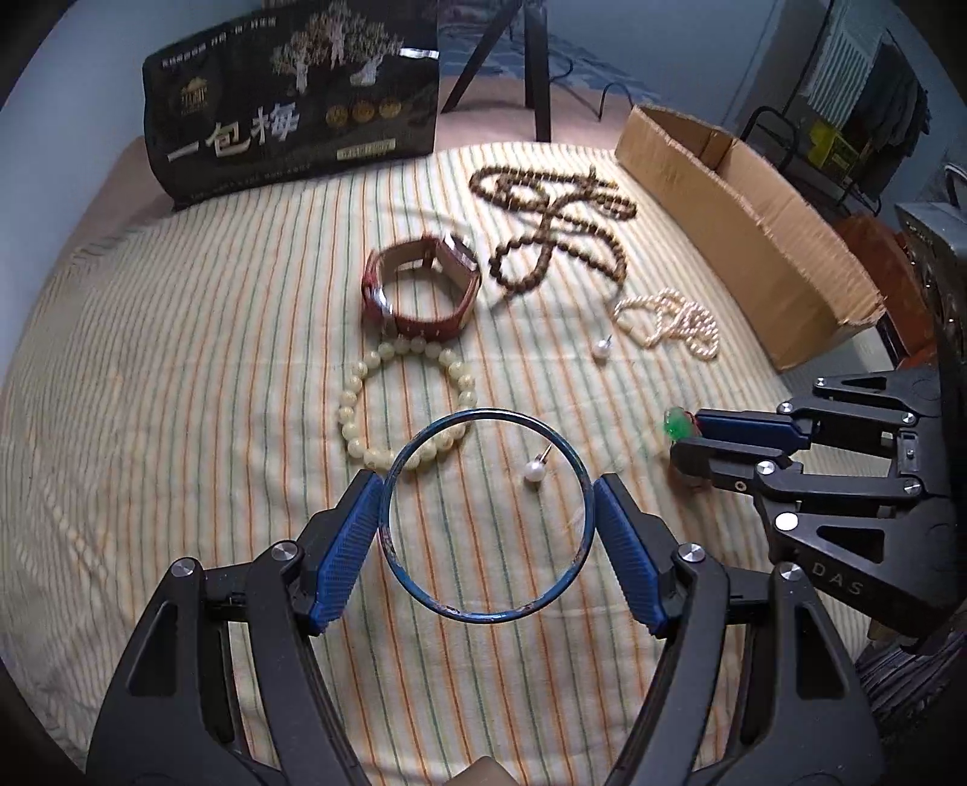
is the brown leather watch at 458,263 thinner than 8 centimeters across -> yes
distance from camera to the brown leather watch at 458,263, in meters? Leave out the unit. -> 0.178
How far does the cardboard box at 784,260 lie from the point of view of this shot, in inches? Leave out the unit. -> 6.4
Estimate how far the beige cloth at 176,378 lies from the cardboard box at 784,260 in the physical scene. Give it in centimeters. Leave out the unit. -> 34.9
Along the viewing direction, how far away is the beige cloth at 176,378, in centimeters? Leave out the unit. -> 14.4
